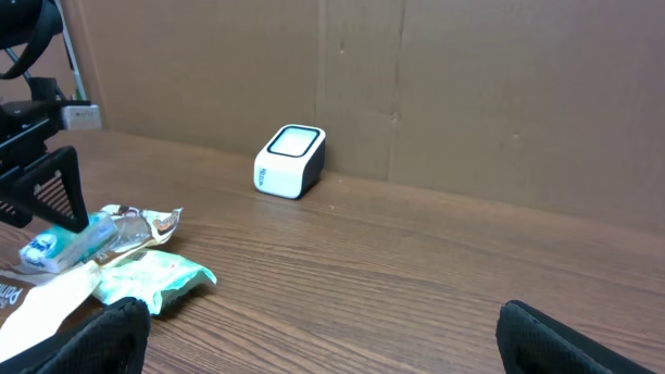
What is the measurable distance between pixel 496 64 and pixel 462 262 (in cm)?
29.4

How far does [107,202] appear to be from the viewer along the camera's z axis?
1.772 ft

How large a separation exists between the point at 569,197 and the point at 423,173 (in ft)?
0.735

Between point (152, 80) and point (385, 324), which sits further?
point (152, 80)

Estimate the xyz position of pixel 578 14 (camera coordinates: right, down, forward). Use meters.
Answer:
(0.319, -0.224, 0.455)

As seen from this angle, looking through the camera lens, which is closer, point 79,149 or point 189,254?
point 189,254

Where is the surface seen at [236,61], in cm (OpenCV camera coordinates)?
(-19.0, -24.8, 69.3)

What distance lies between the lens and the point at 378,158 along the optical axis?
2.110 ft

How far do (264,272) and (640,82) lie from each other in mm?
533

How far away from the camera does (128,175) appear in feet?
2.084

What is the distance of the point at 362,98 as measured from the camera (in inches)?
24.20

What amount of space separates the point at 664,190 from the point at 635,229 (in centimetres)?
6.6

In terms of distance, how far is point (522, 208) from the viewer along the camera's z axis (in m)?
0.566

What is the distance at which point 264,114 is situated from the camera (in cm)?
71.3

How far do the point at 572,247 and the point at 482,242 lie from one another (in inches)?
4.66

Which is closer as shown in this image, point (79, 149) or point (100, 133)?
point (79, 149)

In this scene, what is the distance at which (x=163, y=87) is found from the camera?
0.805 metres

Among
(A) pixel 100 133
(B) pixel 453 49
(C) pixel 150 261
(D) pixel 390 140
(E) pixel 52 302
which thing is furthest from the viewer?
(A) pixel 100 133

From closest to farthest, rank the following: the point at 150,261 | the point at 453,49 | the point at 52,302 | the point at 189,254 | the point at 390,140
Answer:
the point at 52,302 < the point at 150,261 < the point at 189,254 < the point at 453,49 < the point at 390,140

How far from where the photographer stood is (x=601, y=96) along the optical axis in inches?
18.75

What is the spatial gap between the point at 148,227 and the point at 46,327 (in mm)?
144

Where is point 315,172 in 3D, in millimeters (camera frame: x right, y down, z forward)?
(-29, -25, 610)

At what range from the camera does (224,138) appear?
30.71 inches
